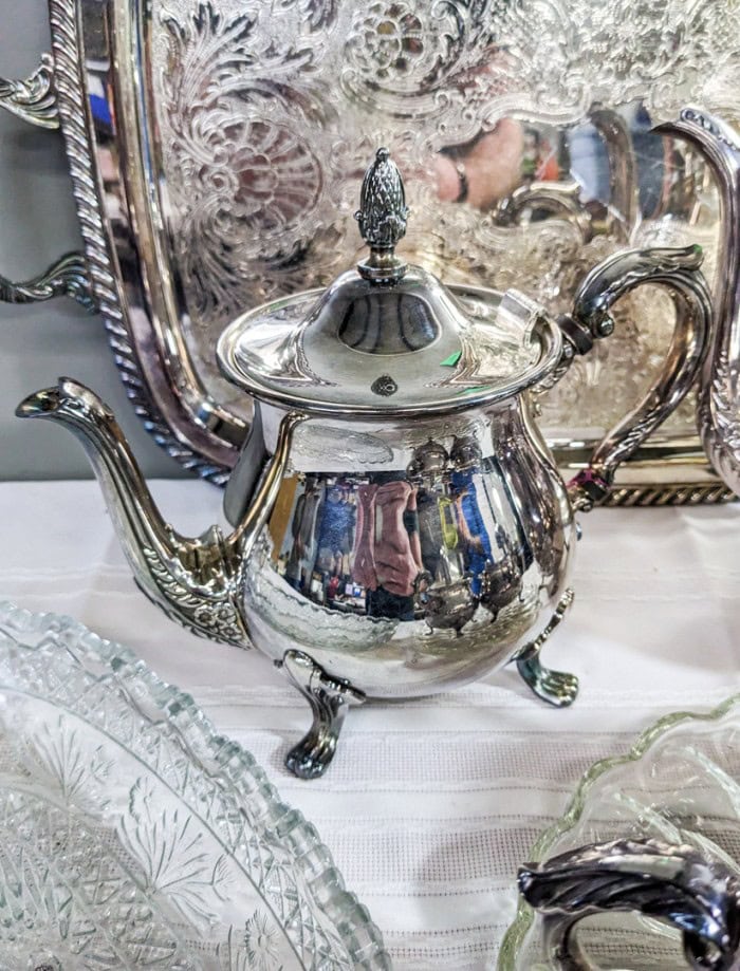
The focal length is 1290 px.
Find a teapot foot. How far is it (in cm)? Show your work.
Position in the image: (322, 710)
Edges: (311, 657), (317, 777)
Apparent span = √((317 - 311)² + (777 - 657)²) = 120 px
Actual span ≈ 4.8 cm
Depth = focal length × actual span / apparent span = 1290 × 4.8 / 120 = 51.6 cm
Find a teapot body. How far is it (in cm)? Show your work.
Position in the image: (410, 548)
Edges: (245, 602), (566, 495)
Apparent span = √((566 - 245)² + (602 - 495)²) = 338 px
Actual span ≈ 12.5 cm
Depth = focal length × actual span / apparent span = 1290 × 12.5 / 338 = 47.7 cm
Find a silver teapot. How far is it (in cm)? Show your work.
Position in the image: (393, 477)
Edges: (177, 619), (700, 260)
Apparent span = √((700 - 177)² + (619 - 260)²) = 634 px
Actual span ≈ 23.6 cm
Depth = focal length × actual span / apparent span = 1290 × 23.6 / 634 = 48.0 cm
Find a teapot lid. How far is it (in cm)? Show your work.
Position in the image: (388, 332)
Edges: (220, 338), (556, 329)
Apparent span = √((556 - 220)² + (338 - 329)²) = 336 px
Actual span ≈ 12.3 cm
Depth = focal length × actual span / apparent span = 1290 × 12.3 / 336 = 47.2 cm
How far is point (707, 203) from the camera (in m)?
0.609
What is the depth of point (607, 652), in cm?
58.5
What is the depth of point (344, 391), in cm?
45.0
